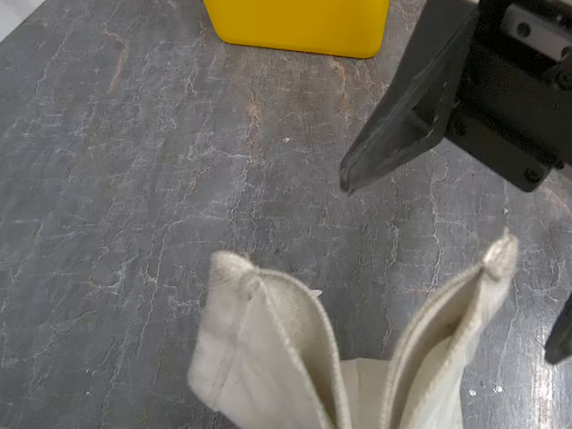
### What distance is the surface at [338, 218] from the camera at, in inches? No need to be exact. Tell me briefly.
It's roughly 14 in from the lens.

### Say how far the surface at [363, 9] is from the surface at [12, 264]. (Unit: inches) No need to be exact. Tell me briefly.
Somewhere around 15 in.

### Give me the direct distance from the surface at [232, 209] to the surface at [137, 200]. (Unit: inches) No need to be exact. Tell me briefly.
My estimate is 4 in.

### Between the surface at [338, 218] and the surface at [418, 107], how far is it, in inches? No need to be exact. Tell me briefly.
My estimate is 8 in.

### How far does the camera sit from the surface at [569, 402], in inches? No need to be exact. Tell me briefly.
Roughly 10 in from the viewpoint.

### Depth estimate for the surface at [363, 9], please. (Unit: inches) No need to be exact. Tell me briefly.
15 in or so.

